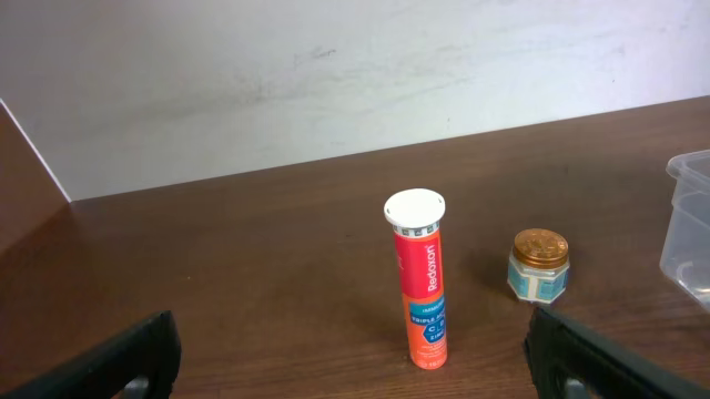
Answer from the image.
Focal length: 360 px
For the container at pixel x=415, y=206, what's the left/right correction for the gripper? right by 33 millimeters
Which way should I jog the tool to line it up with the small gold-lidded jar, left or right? right
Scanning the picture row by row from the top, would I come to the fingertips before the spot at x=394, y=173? no
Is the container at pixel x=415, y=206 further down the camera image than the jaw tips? no
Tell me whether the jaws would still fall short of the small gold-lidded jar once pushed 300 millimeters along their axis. no
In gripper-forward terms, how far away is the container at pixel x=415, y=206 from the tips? 108 millimeters
